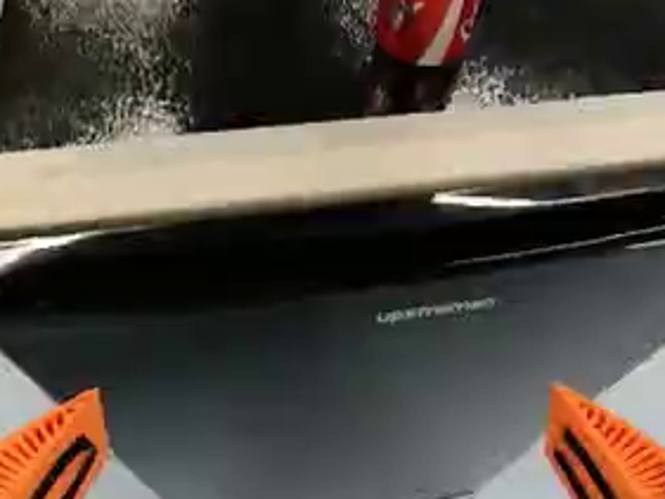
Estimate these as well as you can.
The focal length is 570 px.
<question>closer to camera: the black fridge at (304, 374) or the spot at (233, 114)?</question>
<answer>the spot at (233, 114)</answer>
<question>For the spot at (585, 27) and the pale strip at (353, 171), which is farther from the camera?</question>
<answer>the spot at (585, 27)</answer>
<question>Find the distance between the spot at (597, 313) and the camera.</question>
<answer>approximately 36.9 cm</answer>
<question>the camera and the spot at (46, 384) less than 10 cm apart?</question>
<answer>nope</answer>
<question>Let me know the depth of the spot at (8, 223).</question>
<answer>approximately 26.2 cm</answer>
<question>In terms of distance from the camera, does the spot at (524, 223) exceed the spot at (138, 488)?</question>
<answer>nope</answer>
